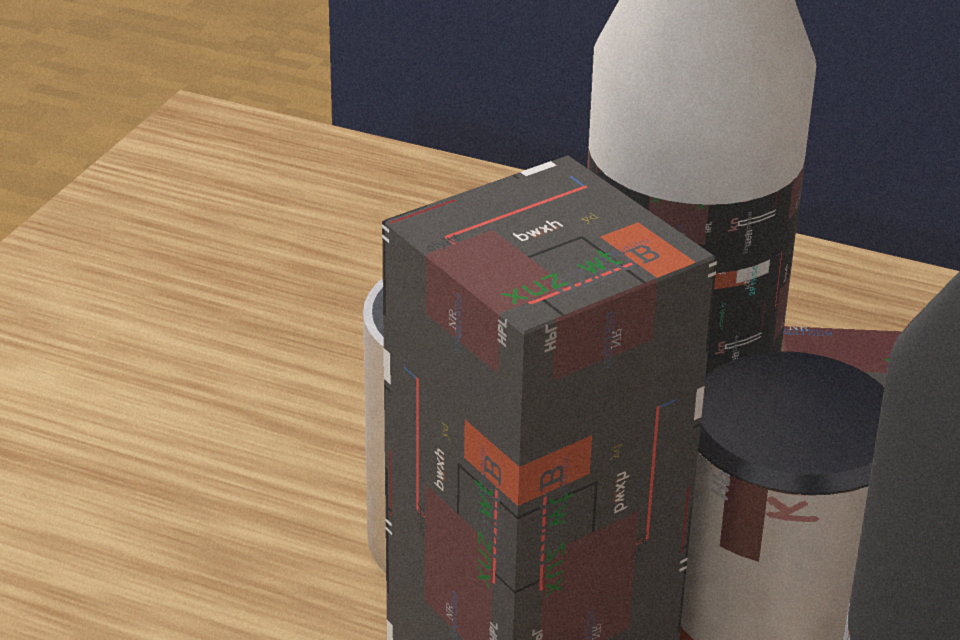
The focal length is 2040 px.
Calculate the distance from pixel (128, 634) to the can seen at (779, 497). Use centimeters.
24.4
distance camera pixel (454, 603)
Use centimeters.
64.8
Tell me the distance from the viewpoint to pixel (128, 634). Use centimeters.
72.6
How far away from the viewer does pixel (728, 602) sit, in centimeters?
66.6
